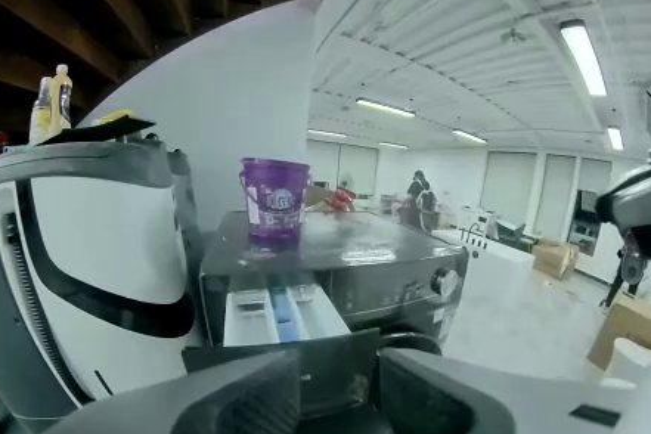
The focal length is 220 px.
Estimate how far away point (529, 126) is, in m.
3.56
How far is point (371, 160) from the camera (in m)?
6.54
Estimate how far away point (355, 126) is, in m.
5.82
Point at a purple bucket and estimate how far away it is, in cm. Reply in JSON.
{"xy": [273, 185], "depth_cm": 47.7}
